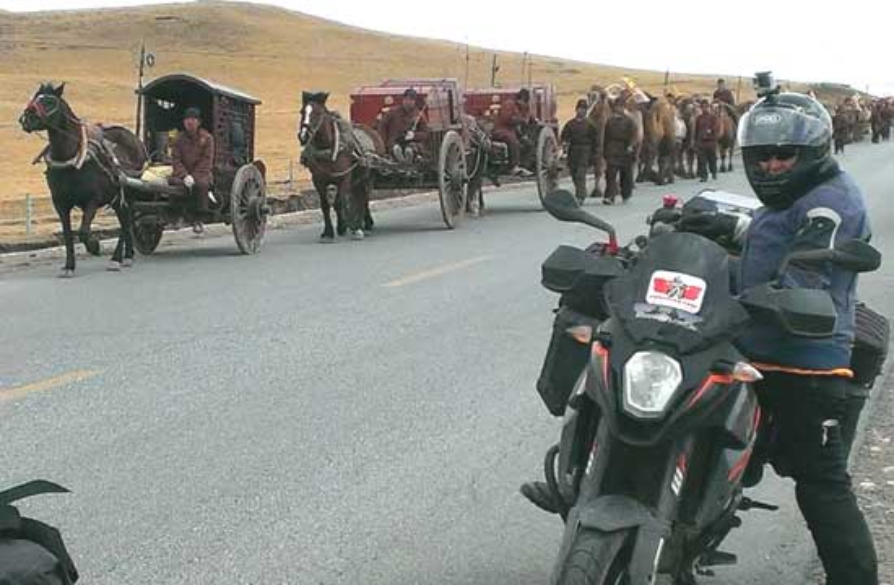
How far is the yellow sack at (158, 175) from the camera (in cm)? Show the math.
Endpoints: (143, 172), (171, 174)
Real span ~ 34.1 cm
Apparent span = sqrt((171 - 143)**2 + (174 - 172)**2) = 28 px
Focal length ~ 1260 px
Depth = focal length * real span / apparent span = 1260 * 34.1 / 28 = 1534.5 cm
